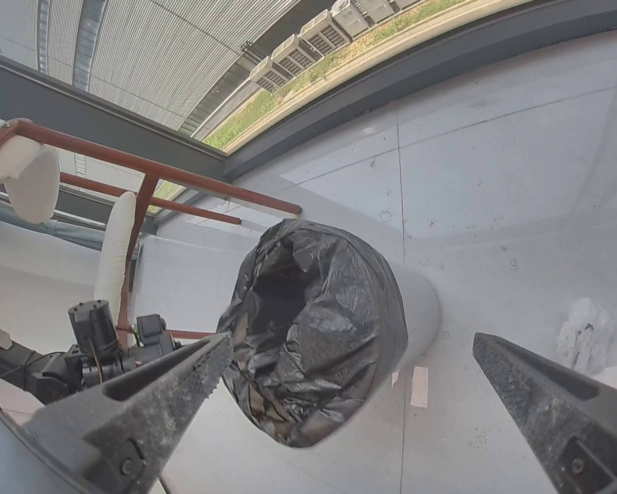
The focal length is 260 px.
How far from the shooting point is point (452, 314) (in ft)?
1.255

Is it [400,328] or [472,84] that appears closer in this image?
[400,328]

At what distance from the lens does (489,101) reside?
1.190 ft

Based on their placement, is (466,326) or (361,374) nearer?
(361,374)

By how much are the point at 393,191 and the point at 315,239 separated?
28.9cm

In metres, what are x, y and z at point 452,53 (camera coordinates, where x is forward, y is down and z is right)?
(0.380, -0.395, 0.285)

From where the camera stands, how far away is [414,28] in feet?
1.297

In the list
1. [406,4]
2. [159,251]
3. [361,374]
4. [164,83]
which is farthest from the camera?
[159,251]

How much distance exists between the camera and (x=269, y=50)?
527mm

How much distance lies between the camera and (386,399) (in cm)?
44.3

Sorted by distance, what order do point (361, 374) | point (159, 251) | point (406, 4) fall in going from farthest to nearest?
point (159, 251), point (406, 4), point (361, 374)

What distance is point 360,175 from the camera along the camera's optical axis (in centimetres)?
57.5

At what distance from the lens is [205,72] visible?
601 mm

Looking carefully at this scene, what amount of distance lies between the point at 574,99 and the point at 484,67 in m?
0.201

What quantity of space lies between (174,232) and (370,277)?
1.689m

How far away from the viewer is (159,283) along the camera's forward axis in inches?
67.64

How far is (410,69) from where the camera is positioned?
0.453m

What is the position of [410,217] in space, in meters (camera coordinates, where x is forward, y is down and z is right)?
(0.467, -0.055, 0.196)

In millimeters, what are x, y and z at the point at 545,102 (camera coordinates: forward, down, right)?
(283, -247, 411)

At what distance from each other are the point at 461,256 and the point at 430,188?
0.144m

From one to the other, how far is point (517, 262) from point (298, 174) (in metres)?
0.613

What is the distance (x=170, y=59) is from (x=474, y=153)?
2.554 feet
